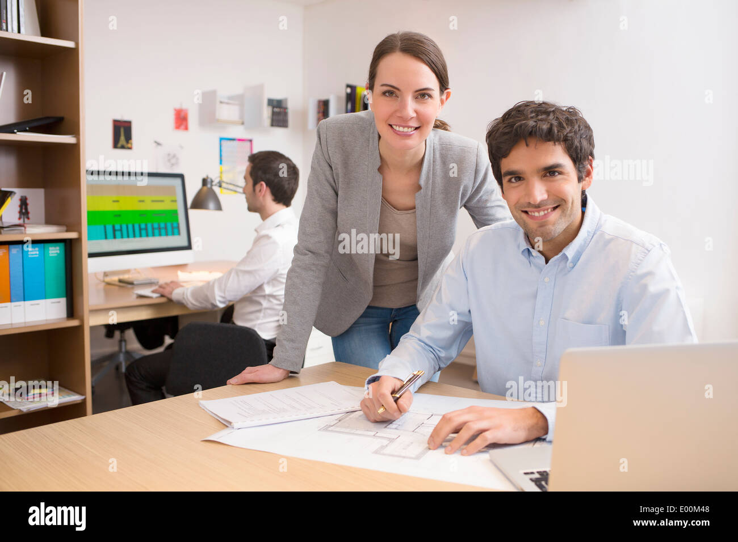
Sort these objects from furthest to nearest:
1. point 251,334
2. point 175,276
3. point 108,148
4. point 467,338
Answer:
point 108,148 > point 175,276 > point 251,334 > point 467,338

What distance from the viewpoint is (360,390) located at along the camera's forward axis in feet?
4.39

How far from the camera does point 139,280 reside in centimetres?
310

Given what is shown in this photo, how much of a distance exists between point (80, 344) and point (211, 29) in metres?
3.01

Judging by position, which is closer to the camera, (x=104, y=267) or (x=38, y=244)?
(x=38, y=244)

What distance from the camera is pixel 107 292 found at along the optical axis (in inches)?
115

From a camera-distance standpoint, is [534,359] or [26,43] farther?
[26,43]

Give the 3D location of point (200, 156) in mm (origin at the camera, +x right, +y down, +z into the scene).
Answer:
(-1248, -853, 4688)

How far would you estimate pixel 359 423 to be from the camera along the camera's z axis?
44.7 inches

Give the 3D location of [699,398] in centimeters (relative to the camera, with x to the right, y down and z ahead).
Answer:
(37, 14, 71)

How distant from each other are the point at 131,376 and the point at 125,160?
203cm

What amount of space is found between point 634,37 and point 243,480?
348 centimetres

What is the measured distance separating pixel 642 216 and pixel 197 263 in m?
2.76

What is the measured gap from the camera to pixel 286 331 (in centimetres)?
150

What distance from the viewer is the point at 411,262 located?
1794 millimetres

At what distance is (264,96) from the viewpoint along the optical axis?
4.79 metres

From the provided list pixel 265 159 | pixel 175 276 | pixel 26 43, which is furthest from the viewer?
pixel 175 276

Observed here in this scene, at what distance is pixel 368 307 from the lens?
71.0 inches

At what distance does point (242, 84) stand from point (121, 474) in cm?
445

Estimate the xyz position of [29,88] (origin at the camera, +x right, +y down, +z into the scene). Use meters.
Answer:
(-1.40, -0.75, 2.60)

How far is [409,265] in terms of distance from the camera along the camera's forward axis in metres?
1.79

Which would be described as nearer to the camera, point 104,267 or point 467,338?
point 467,338

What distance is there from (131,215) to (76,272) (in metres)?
0.62
